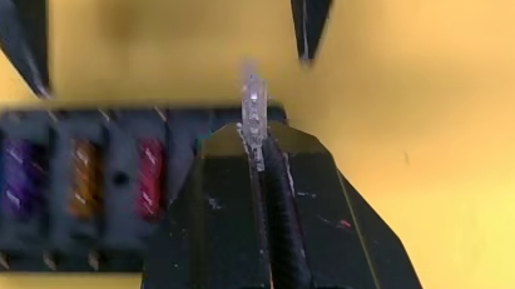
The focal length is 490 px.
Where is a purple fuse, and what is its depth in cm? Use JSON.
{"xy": [24, 155], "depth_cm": 14.3}
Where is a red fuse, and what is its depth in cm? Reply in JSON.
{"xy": [152, 149], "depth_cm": 14.3}
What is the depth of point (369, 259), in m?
0.062
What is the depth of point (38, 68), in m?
0.139
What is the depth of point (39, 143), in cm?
14.7
